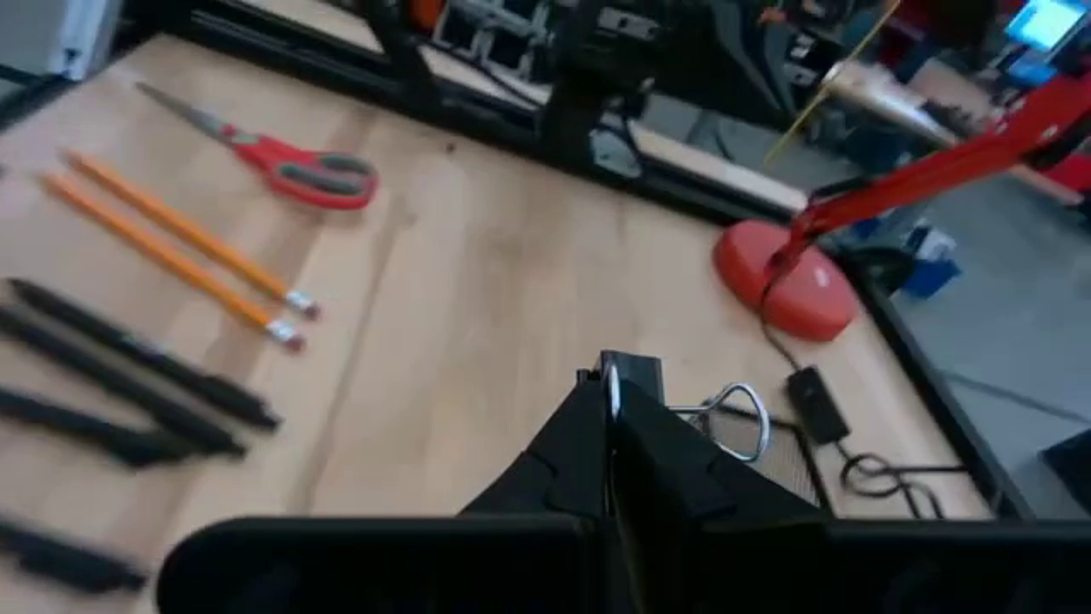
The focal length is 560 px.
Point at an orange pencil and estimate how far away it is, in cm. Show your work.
Location: (145, 241)
Endpoints: (45, 176), (302, 345)
Size in pixels = √((302 - 45)² + (345 - 176)²) = 308 px
Actual size ≈ 17.8 cm
Depth = focal length × actual size / size in pixels = 560 × 17.8 / 308 = 32.4 cm
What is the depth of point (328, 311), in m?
0.324
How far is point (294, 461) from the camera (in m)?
0.256
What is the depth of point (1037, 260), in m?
3.885
